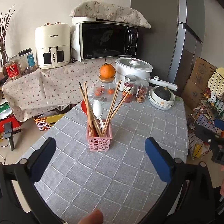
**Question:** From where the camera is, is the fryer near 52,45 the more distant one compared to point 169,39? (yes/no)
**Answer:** no

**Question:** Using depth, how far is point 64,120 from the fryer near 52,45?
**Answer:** about 43.3 centimetres

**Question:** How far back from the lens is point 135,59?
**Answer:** about 57.4 centimetres

